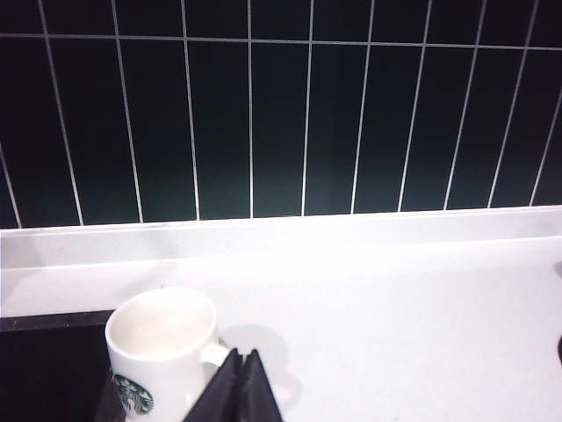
<question>Is the gap between the fingertips and the mug at 161,334 smaller than 5.8 inches?</question>
<answer>No.</answer>
